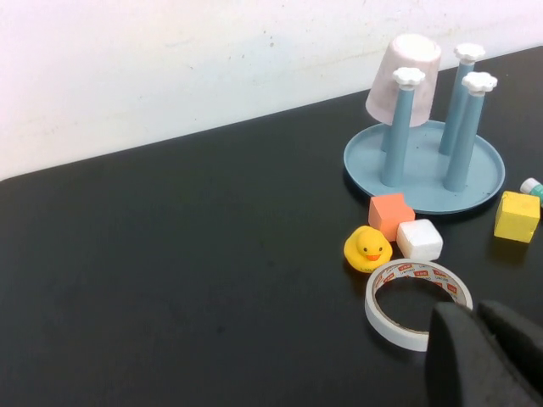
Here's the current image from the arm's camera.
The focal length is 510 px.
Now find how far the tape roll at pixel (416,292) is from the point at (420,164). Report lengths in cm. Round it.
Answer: Roughly 22 cm
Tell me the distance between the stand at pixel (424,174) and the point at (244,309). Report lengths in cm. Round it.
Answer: Roughly 30 cm
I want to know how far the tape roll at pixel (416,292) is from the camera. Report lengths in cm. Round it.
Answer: Roughly 50 cm
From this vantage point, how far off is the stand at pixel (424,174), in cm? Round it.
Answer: Roughly 65 cm
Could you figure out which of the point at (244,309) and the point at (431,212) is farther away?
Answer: The point at (431,212)
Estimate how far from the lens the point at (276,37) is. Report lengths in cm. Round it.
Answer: Roughly 70 cm
